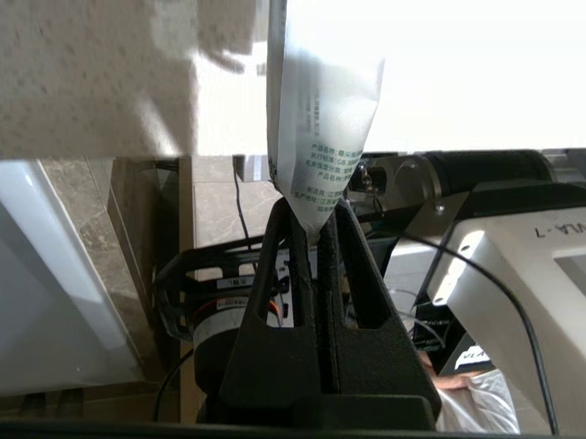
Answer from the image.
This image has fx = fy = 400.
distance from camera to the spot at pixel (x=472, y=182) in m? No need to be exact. 0.49
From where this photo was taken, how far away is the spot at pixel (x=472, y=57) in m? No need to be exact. 0.21
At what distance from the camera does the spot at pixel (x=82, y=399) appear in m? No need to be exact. 1.24
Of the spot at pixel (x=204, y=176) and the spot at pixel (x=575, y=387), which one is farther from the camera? spot at pixel (x=204, y=176)
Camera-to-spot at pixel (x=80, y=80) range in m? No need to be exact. 0.18
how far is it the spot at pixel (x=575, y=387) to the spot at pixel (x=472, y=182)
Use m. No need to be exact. 0.24
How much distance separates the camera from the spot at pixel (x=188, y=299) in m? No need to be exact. 0.38
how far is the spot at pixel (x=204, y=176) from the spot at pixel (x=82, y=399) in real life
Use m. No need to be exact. 0.85
